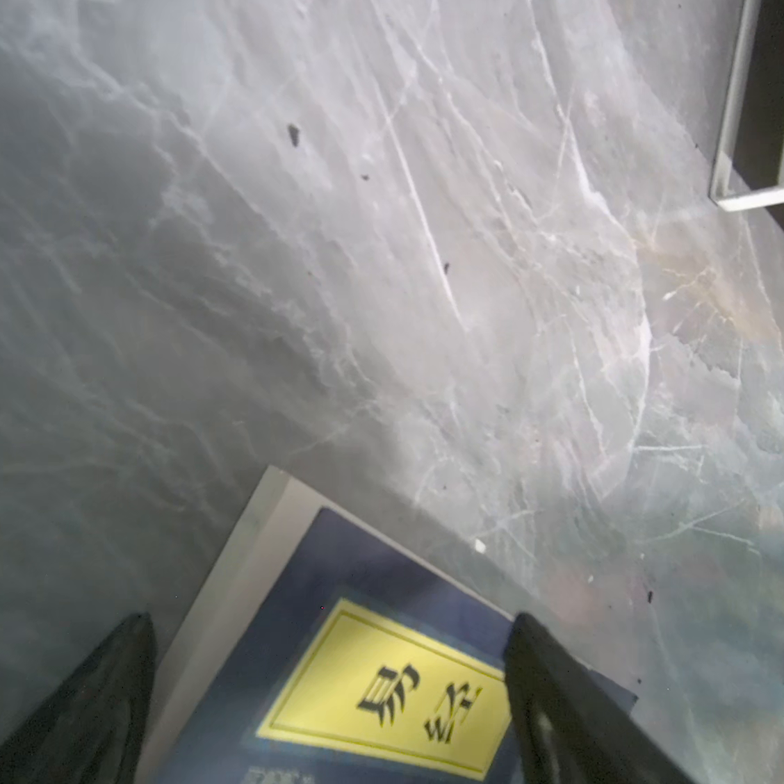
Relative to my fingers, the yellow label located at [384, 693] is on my right.
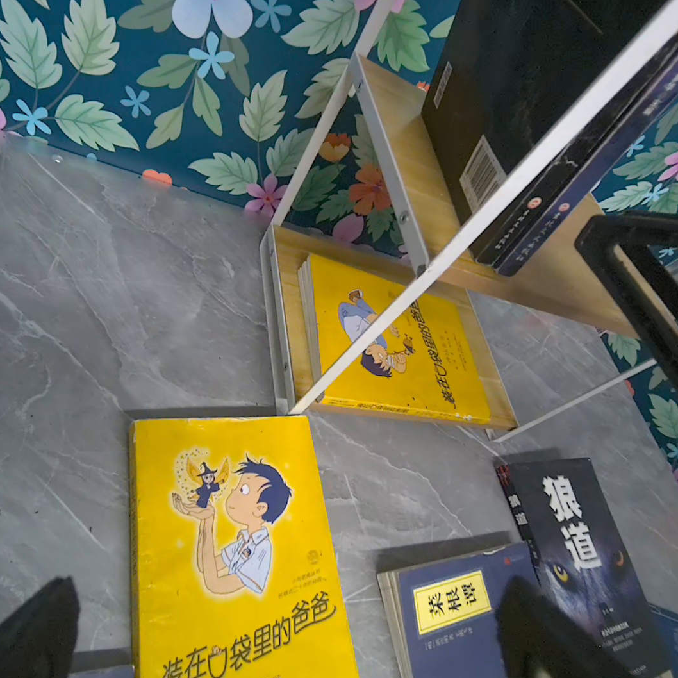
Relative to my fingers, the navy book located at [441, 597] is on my right.
